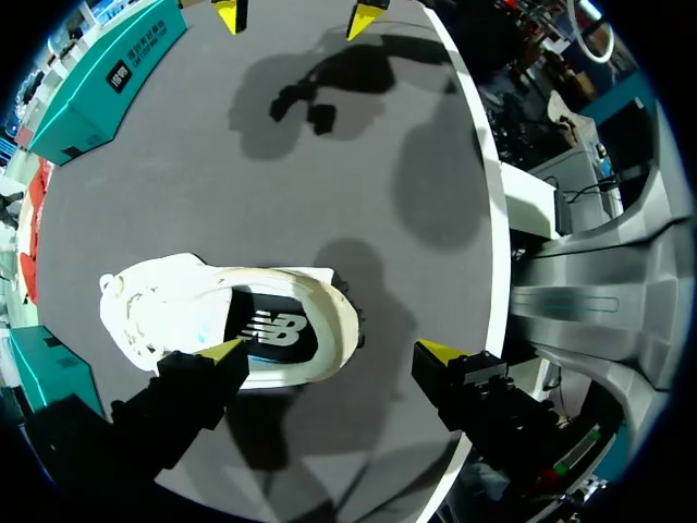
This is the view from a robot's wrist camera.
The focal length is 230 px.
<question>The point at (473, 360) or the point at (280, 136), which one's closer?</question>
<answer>That's the point at (473, 360).</answer>
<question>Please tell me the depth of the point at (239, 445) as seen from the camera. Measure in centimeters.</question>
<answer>It's 20.5 cm away.</answer>
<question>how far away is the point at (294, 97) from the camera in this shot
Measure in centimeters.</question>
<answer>24.7 cm from the camera.</answer>
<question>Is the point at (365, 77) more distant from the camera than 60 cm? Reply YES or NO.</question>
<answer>NO.</answer>
